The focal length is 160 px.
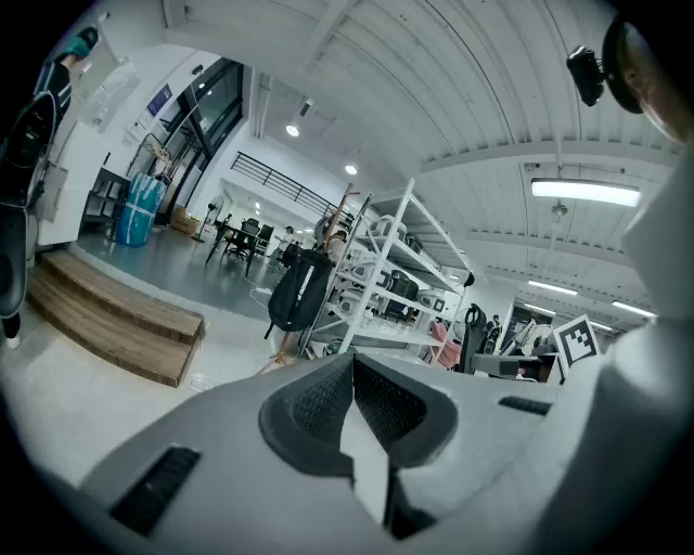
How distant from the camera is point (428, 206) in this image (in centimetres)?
291.2

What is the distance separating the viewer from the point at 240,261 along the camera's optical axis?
12.140 ft

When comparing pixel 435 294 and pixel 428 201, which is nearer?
pixel 435 294

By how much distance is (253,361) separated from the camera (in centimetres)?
121.9

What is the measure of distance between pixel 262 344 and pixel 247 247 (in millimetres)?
3413

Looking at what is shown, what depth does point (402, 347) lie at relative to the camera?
106.47 inches

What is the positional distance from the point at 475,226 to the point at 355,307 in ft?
9.959

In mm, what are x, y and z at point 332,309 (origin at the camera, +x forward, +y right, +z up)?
(1597, -169, -351)

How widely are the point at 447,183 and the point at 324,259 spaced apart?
2.302m

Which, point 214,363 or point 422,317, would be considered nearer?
point 214,363

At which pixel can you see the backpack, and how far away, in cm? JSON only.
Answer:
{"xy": [298, 292], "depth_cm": 109.1}

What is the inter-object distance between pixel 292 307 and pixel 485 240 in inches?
145.17

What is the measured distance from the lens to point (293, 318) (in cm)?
99.9

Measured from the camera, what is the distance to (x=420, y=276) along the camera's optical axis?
232.7 cm

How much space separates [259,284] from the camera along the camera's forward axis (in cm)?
260.0

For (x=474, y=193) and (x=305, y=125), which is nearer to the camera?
(x=474, y=193)

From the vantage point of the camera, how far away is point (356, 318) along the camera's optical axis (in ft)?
3.953

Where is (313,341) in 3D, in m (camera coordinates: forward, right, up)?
(1.749, -0.401, -0.769)
